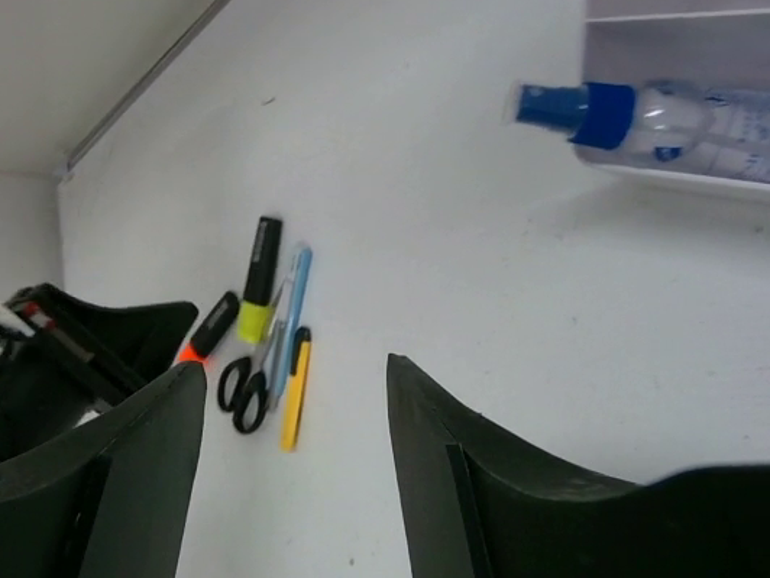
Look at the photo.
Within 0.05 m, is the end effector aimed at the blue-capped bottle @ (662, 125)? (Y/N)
N.
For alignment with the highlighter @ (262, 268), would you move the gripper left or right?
Left.
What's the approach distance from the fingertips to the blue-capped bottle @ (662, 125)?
8.9 cm.
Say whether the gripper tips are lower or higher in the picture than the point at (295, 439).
Higher.
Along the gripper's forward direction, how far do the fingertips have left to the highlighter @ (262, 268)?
23.6 cm.
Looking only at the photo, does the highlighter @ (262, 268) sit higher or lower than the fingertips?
Higher.
